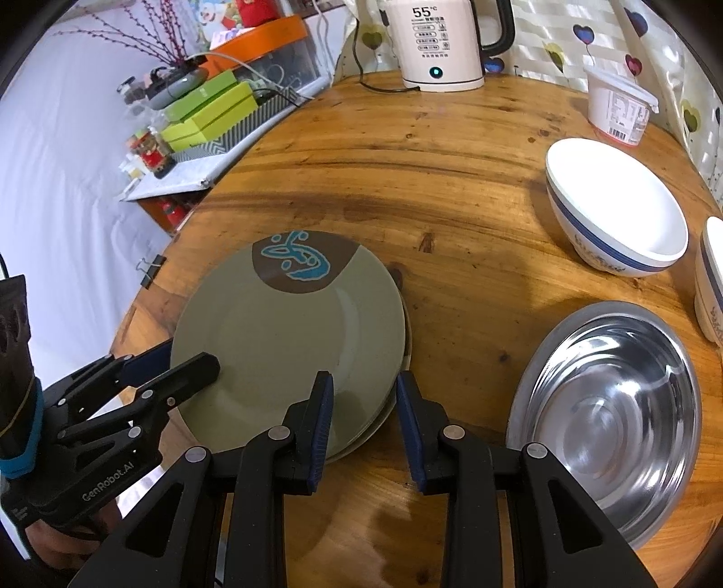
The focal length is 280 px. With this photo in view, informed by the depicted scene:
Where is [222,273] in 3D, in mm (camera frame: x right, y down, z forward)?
(-98, -23, 177)

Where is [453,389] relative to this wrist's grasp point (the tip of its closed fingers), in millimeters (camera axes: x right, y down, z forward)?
(49, 8, 11)

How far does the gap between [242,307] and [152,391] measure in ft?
0.266

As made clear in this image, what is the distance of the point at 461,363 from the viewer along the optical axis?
14.6 cm

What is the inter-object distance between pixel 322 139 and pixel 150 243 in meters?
0.996

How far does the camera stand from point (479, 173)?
0.214 metres

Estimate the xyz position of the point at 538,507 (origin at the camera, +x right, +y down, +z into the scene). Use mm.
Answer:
(42, 48, 43)

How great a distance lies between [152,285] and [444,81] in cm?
51.5

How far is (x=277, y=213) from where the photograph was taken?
26.1cm

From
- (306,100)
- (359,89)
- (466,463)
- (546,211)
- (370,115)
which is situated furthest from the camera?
(306,100)

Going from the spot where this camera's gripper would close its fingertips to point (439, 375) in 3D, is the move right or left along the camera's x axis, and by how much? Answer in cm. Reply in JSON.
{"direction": "right", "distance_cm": 4.2}

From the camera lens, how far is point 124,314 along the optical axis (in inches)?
33.20

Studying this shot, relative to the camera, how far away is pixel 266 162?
1.096 ft

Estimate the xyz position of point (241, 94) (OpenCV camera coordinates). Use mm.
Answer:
(-246, -435, 407)

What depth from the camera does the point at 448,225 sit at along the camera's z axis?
19.3 cm

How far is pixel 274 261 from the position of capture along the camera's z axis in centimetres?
17.7

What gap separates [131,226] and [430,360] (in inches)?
46.51

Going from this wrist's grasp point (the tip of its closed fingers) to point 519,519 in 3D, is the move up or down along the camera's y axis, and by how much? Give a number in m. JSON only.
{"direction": "down", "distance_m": 0.021}

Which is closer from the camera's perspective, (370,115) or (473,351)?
(473,351)

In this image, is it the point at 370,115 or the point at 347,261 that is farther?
the point at 370,115

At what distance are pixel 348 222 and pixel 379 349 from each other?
0.429ft

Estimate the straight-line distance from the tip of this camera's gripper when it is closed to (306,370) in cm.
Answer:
3.3

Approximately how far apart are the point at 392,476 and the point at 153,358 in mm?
165

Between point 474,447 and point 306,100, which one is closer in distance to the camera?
point 474,447

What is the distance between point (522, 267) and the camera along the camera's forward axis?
0.161 m

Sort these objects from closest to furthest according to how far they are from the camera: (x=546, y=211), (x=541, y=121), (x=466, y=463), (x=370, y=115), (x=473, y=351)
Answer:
1. (x=466, y=463)
2. (x=473, y=351)
3. (x=546, y=211)
4. (x=541, y=121)
5. (x=370, y=115)

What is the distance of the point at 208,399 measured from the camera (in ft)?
0.459
